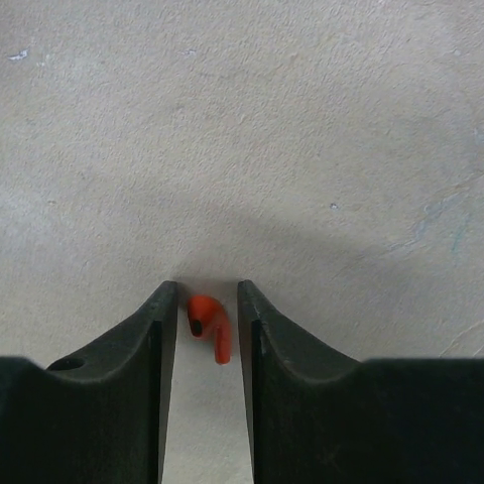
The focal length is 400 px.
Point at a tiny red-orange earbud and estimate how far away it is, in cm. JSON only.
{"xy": [207, 313], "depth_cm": 15.3}
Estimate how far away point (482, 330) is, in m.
0.156
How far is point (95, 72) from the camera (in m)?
0.129
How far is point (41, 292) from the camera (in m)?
0.155
